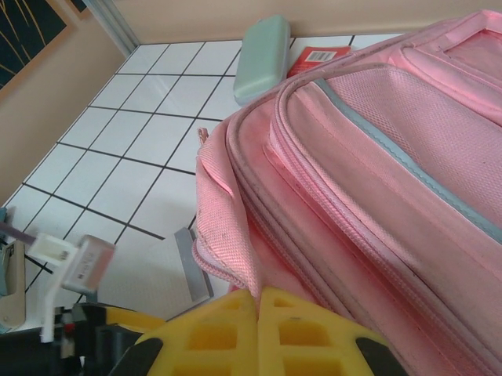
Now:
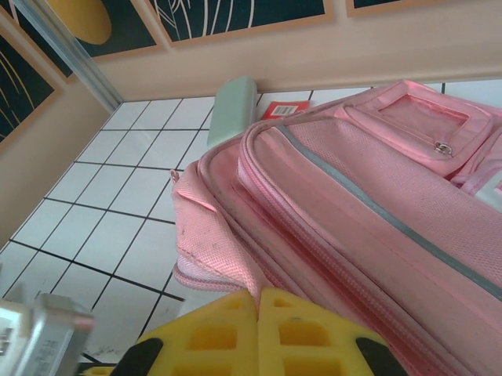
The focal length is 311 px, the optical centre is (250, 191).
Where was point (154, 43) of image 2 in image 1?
out of view
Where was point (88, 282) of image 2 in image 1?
[102, 230]
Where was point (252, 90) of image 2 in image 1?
[285, 32]
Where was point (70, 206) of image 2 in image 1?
[84, 152]
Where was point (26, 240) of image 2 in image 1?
[39, 185]
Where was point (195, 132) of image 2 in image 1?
[219, 78]
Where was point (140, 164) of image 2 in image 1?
[157, 110]
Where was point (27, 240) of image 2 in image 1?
[39, 185]
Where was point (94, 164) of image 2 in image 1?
[109, 109]
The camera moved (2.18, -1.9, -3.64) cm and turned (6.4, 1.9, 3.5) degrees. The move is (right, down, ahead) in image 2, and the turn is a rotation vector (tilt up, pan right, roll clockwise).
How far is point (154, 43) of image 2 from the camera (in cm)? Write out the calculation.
Match in image 1: out of view, so can't triangulate
Depth ≈ 63.0 cm
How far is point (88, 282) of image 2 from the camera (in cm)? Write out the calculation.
Match in image 1: (102, 230)
Lens distortion: small
Corrected for the turn = (102, 230) rotated by (-6.4, -1.9, -3.5) degrees = (89, 277)
Parallax in y = 277 - 282 = -5 px, too small to triangulate
Depth ≈ 45.9 cm
